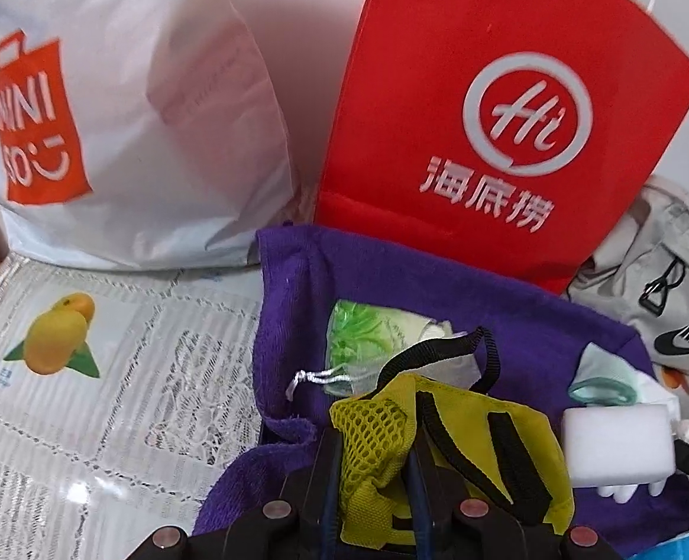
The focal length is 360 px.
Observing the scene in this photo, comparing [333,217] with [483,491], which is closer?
[483,491]

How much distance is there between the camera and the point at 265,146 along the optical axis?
216 millimetres

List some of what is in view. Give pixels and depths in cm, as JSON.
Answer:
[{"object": "white plastic shopping bag", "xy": [129, 114], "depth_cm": 12.8}, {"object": "purple terry towel", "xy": [544, 320], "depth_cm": 27.4}]

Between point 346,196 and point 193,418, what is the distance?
0.178 m

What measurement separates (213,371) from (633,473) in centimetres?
26.6

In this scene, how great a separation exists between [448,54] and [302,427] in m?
0.211

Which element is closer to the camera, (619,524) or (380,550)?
(380,550)

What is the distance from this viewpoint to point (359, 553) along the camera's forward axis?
0.097 meters

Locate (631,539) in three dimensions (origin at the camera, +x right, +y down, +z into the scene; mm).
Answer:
(186, 158, 132)

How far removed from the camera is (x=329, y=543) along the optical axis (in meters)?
0.063

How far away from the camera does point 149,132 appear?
139mm

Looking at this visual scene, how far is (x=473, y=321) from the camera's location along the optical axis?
26.6 cm

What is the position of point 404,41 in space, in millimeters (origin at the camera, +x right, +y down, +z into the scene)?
(30, -141, 176)

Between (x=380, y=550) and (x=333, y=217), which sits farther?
(x=333, y=217)

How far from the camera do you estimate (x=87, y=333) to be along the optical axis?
192mm

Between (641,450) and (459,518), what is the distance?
0.610ft

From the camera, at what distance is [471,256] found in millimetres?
270

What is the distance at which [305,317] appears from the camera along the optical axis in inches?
8.09
